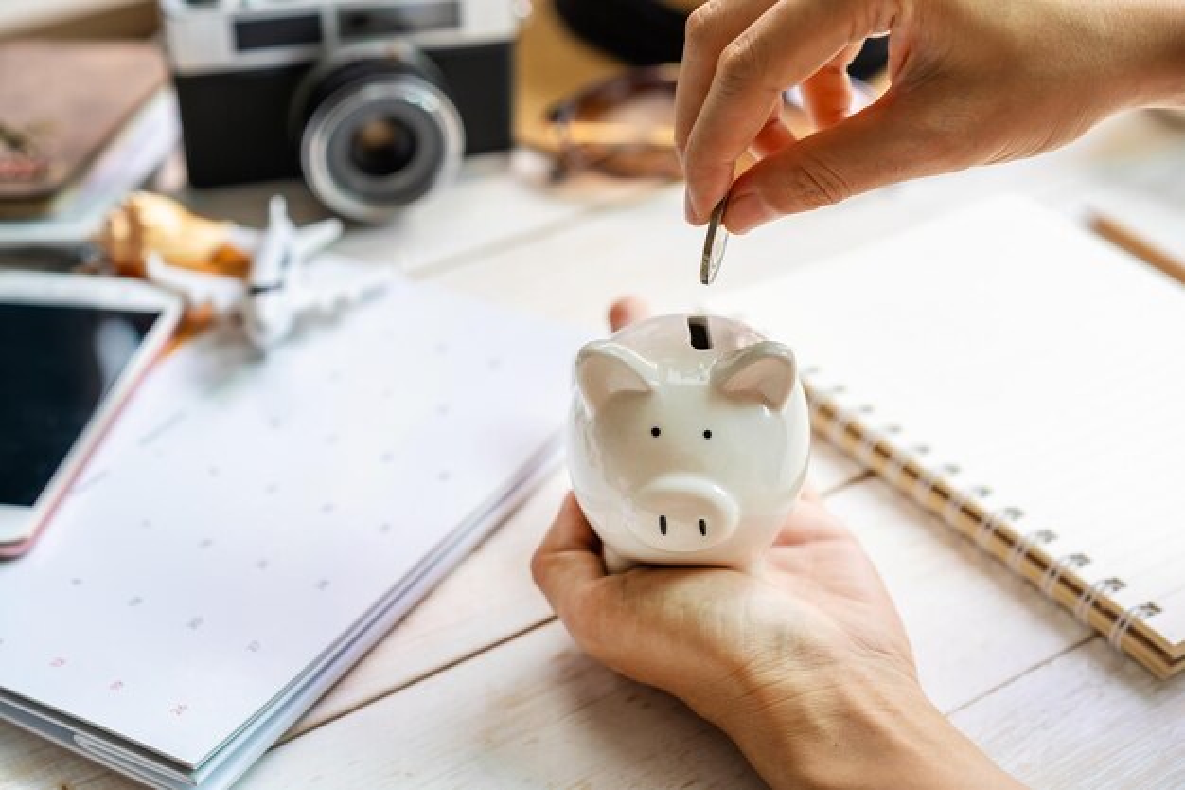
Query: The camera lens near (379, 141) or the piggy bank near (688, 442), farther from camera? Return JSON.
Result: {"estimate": "camera lens"}
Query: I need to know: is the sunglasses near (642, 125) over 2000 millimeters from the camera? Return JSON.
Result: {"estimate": false}
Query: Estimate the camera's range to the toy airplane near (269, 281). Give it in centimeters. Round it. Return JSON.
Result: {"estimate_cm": 69}
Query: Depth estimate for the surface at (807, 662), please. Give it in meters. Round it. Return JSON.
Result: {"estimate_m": 0.55}
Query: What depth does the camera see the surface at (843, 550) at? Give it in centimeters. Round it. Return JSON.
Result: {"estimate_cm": 59}
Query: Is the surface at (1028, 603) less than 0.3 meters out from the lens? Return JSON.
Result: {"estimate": false}
